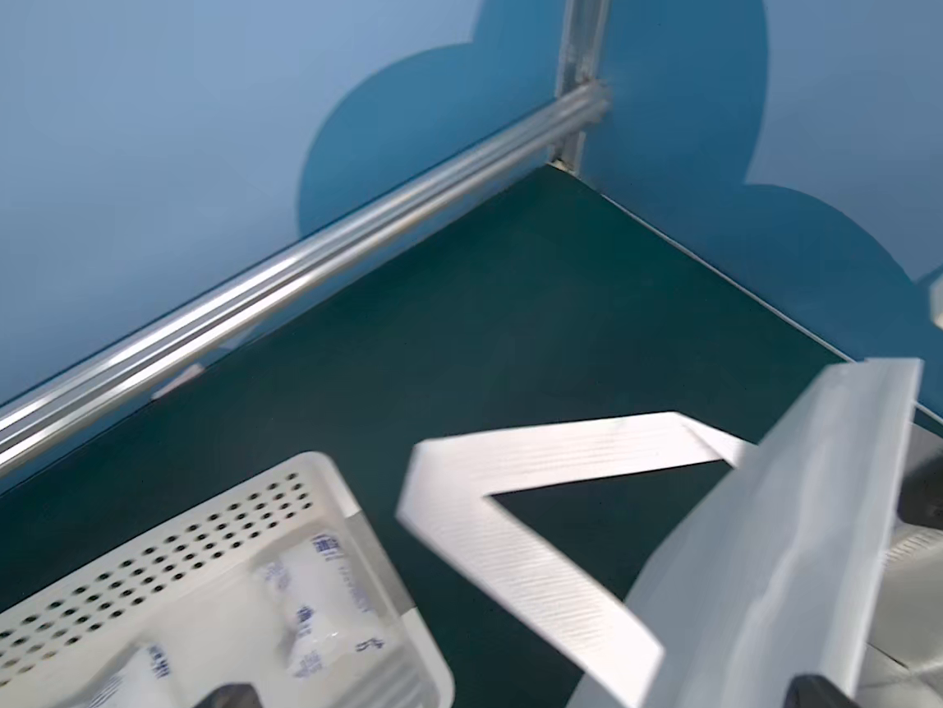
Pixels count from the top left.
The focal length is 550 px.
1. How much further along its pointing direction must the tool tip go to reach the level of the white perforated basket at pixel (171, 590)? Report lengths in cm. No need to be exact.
24 centimeters from the fingertips.
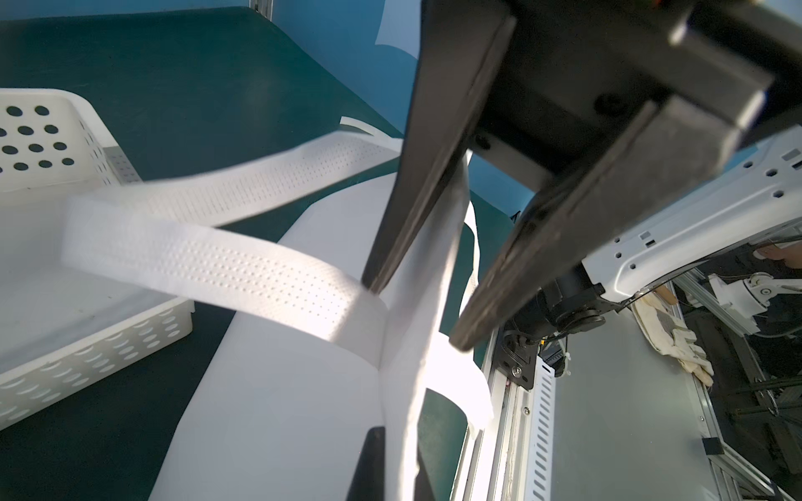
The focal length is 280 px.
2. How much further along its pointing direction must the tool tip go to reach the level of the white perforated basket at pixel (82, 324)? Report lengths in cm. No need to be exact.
12 centimeters from the fingertips.
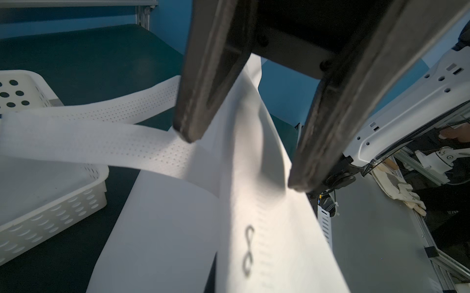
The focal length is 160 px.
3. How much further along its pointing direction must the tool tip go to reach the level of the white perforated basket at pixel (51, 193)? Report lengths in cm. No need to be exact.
12 centimeters from the fingertips.
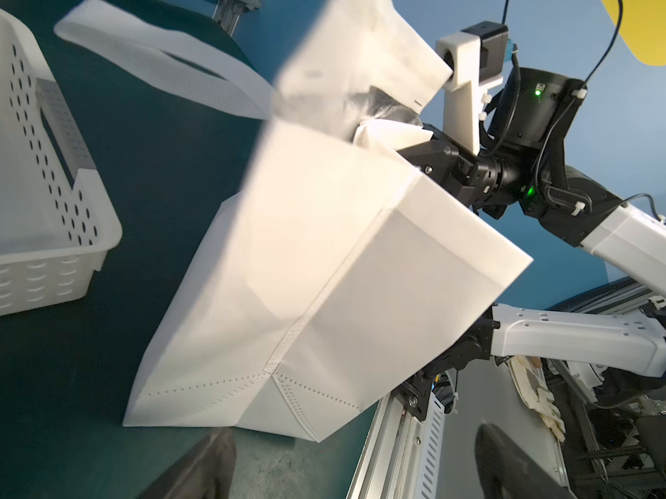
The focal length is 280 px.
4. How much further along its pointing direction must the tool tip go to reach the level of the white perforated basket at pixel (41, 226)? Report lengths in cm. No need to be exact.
15 centimeters from the fingertips.
